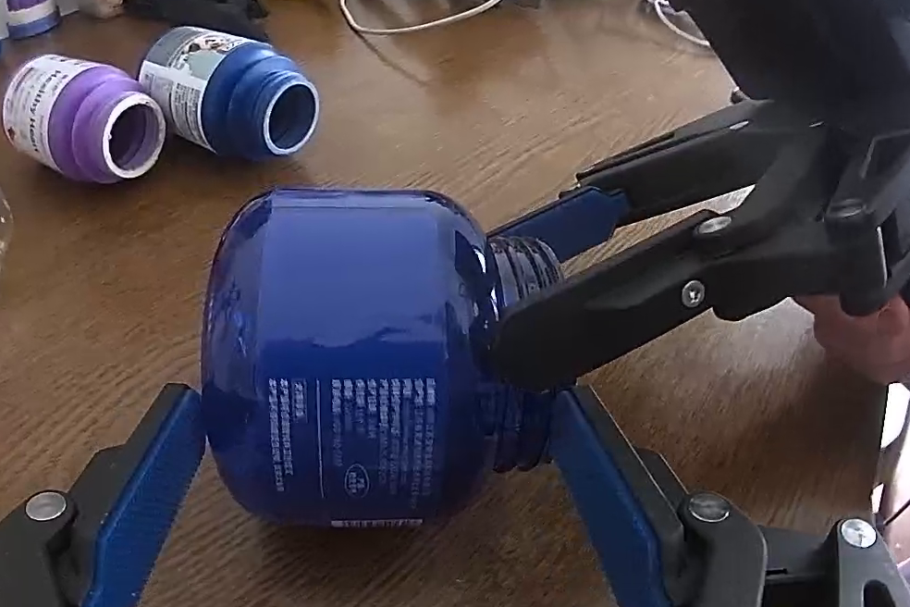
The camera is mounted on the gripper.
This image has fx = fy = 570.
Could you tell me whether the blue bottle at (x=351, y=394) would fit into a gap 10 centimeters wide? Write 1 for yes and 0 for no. 1
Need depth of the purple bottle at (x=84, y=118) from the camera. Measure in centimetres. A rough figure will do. 24
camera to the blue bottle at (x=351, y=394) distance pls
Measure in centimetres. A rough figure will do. 11
